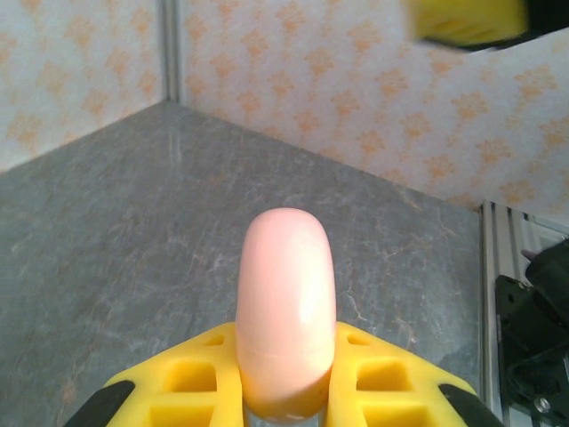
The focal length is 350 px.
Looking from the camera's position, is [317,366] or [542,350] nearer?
[317,366]

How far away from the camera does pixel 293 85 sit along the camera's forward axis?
28.09 inches

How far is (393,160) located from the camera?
709mm

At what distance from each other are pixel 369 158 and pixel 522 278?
1.138 feet

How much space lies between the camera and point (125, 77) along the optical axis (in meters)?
0.711

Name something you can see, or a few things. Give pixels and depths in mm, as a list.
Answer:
- pink case (286, 311): 63 mm

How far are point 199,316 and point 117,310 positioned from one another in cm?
8.8

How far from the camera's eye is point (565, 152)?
57.5cm

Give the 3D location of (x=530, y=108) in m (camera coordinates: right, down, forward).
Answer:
(0.407, -0.171, 0.564)

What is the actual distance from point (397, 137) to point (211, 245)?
1.399ft

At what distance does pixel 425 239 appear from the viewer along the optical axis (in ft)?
1.817

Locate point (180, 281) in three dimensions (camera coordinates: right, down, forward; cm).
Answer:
(-12.0, 8.1, 42.3)

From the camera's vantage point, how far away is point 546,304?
14.93 inches

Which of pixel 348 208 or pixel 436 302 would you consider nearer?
pixel 436 302

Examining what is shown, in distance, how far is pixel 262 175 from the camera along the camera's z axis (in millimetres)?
622

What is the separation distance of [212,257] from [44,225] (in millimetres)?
226

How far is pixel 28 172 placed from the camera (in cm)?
53.5

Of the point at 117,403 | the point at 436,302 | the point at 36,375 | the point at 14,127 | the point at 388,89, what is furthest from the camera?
the point at 388,89
